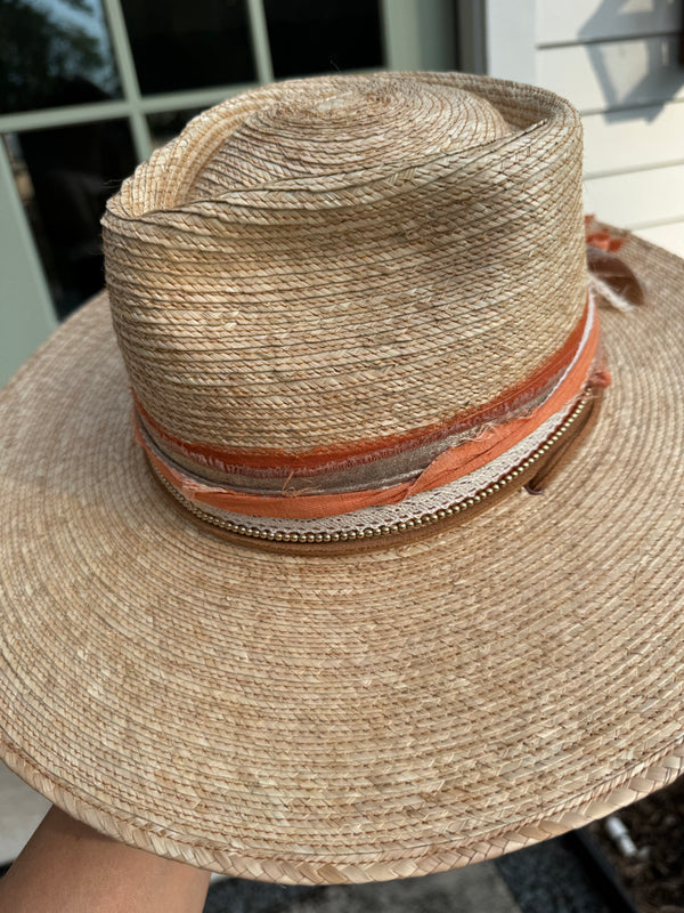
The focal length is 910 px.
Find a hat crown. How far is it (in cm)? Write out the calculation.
Pixel: (347, 258)
Edges: (117, 330), (579, 186)
Size in pixels = sqrt((579 - 117)^2 + (330 - 186)^2) = 484 px
Physical size ≈ 16.2 cm
Distance from the camera = focal length * physical size / size in pixels = 910 * 16.2 / 484 = 30.5 cm
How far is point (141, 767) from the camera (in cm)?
30.3
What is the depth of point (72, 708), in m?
0.321
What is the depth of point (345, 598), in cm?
33.5
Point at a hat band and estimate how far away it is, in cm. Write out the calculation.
Pixel: (402, 498)
Edges: (194, 515), (608, 381)
Size in pixels = sqrt((608 - 194)^2 + (515 - 381)^2) = 435 px
Physical size ≈ 15.8 cm
Distance from the camera = focal length * physical size / size in pixels = 910 * 15.8 / 435 = 33.1 cm
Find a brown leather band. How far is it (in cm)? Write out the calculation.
Pixel: (473, 507)
Edges: (203, 531), (593, 425)
Size in pixels = sqrt((593 - 203)^2 + (531 - 425)^2) = 404 px
Physical size ≈ 15.3 cm
Distance from the camera = focal length * physical size / size in pixels = 910 * 15.3 / 404 = 34.5 cm
